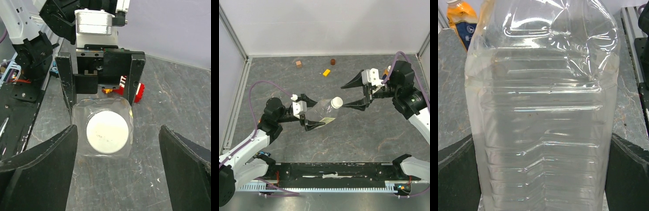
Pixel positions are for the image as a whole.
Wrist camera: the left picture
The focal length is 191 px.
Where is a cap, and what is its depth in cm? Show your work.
Pixel: (107, 132)
Endpoints: (92, 116), (122, 147)
Span in pixels = sqrt((122 - 92)^2 + (147 - 116)^2) = 43 px
Actual span ≈ 4.0 cm
Distance = focal length * actual span / span in pixels = 191 * 4.0 / 43 = 17.8 cm
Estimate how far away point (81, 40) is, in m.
0.26
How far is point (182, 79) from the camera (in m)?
0.77
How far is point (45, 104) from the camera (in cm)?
54.5
